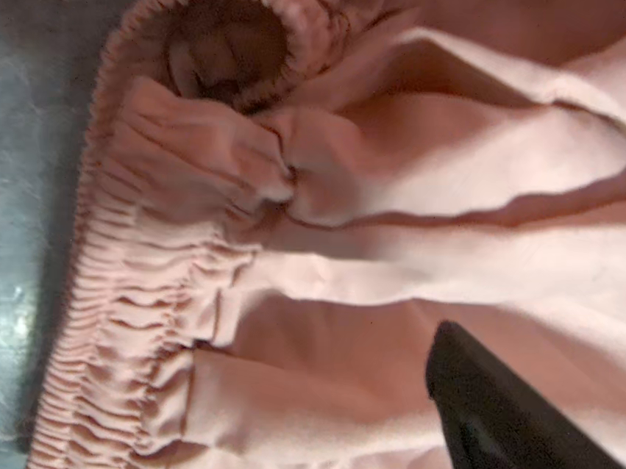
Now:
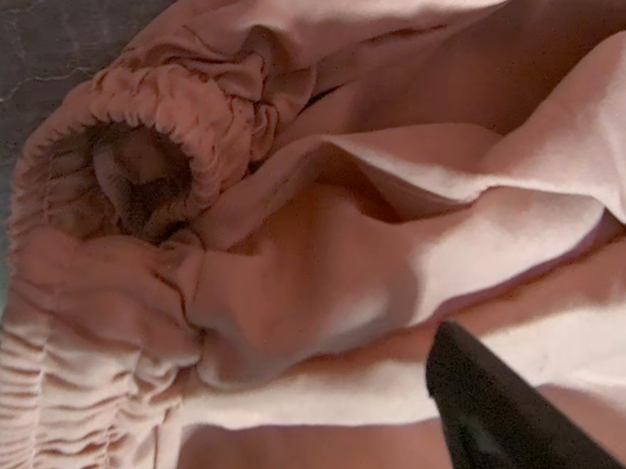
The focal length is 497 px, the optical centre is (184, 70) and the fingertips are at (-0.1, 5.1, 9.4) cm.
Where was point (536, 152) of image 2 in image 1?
[613, 73]
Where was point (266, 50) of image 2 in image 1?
out of view
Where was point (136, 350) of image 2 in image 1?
[234, 181]
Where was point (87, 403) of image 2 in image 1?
[172, 243]
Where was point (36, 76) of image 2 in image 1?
out of view
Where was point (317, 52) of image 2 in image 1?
out of view
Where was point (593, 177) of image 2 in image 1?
out of view
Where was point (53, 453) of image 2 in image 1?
[127, 302]
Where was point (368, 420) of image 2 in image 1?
[422, 297]
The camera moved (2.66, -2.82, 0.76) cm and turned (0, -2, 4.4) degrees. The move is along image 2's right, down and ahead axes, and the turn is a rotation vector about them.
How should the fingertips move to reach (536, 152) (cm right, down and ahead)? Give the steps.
Same point in image 1: (613, 73)
Lens distortion: small
Corrected for the turn = (613, 73) rotated by (0, 2, -4.4) degrees = (643, 38)
Parallax in y = 38 − 152 = -114 px
Pixels from centre = 38 − 70 = -32 px
Depth = (focal length × move down − pixels from centre × move ahead) / parallax = (497 × (-2.82) − (-32) × 0.76) / (-114) = (-1401.54 − (-24.32)) / (-114) = -1377.22 / (-114) = 12.1 cm
Right of the camera = (x − centre x) × depth / focal length = (536 − 184) × 12.1 / 497 = 8.6 cm
Down from the camera = (y − centre y) × depth / focal length = (152 − 70) × 12.1 / 497 = 2.0 cm
Offset = (right, down, depth) − fingertips = (8.6, 2.0, 12.1) − (-0.1, 5.1, 9.4) = (8.7, -3.1, 2.7) cm
Between the fingers? no
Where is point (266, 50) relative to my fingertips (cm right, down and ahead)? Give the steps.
Same point in image 1: out of view, so can't triangulate
Depth by eye ≈ 13.1 cm
Right of the camera = (x − centre x) × depth / focal length = (266 − 184) × 13.1 / 497 = 2.2 cm
Down from the camera = (y − centre y) × depth / focal length = (50 − 70) × 13.1 / 497 = -0.5 cm
Offset = (right, down, depth) − fingertips = (2.2, -0.5, 13.1) − (-0.1, 5.1, 9.4) = (2.3, -5.6, 3.7) cm
Between the fingers? no
